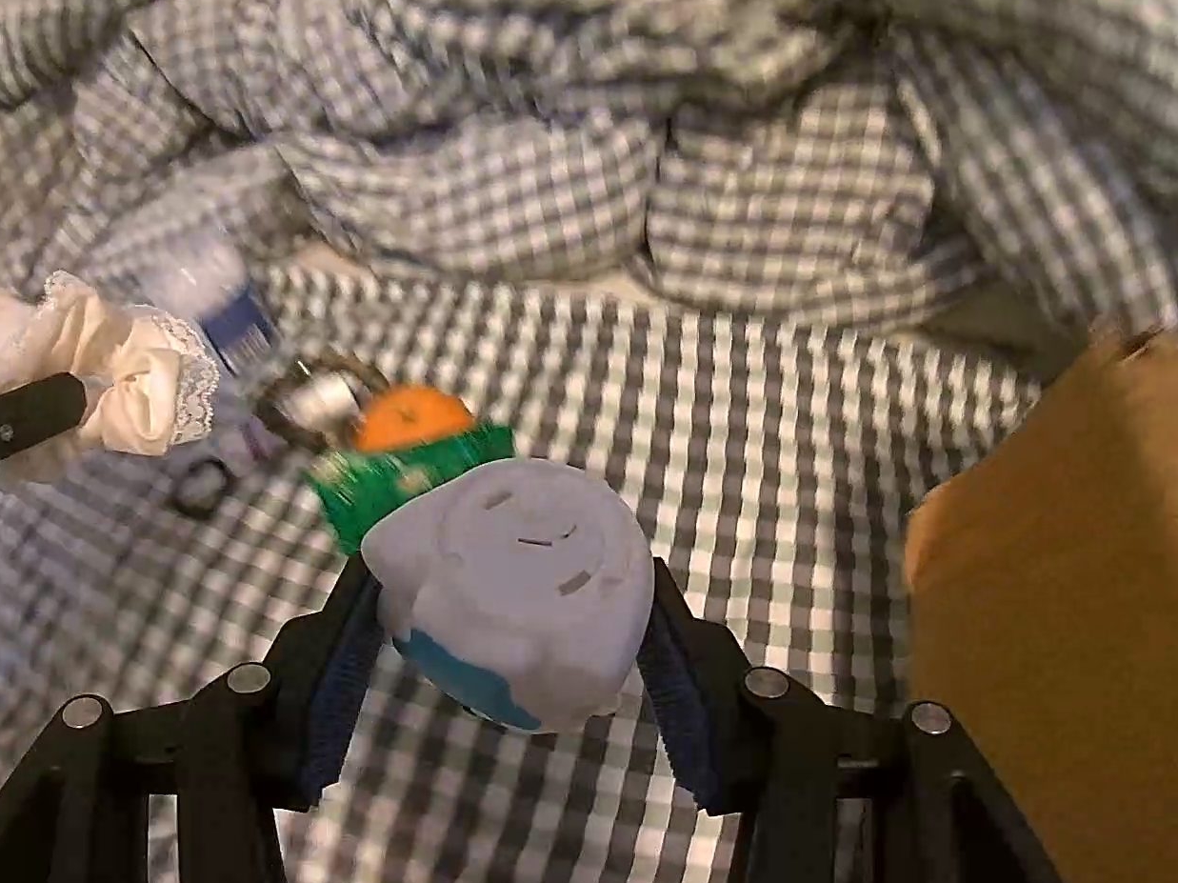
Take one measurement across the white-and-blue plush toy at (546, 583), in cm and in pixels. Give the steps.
Physical size ≈ 4.8 cm
Edges: (411, 660), (642, 530)
Apparent size = √((642 - 411)² + (660 - 530)²) = 265 px
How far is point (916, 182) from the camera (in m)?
0.239
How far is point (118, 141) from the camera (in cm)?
36.2
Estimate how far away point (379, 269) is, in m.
0.388
